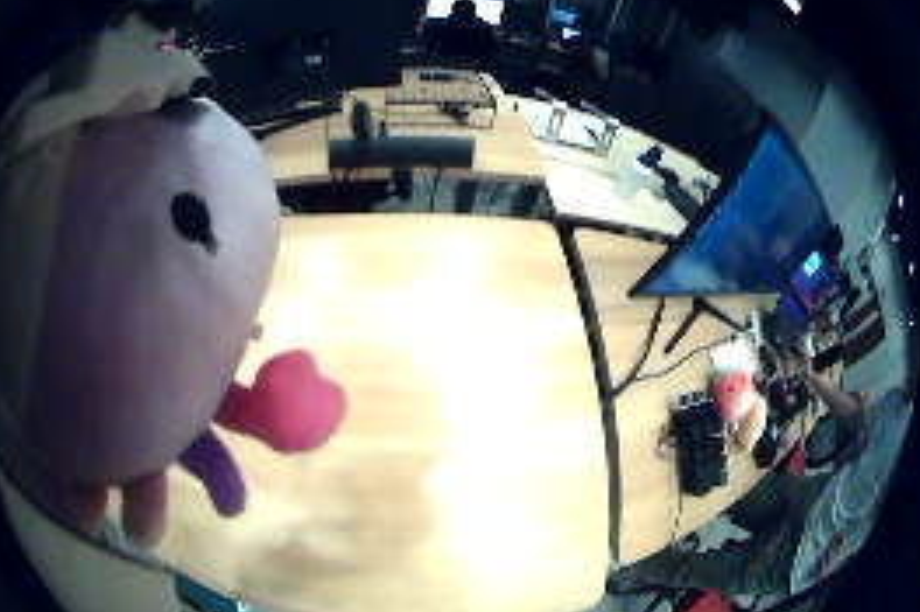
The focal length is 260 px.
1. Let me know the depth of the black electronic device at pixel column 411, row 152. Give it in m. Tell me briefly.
About 0.471 m.
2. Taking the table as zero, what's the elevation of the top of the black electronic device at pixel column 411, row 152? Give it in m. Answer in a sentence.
Its top is 0.119 m up.
